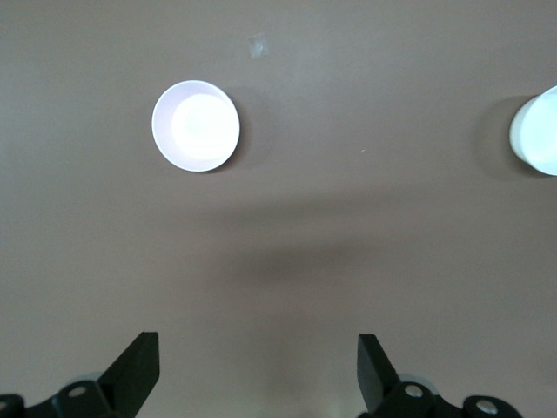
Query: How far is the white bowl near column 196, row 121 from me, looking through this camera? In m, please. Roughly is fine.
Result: 0.49 meters.
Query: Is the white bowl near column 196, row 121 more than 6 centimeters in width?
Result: Yep.
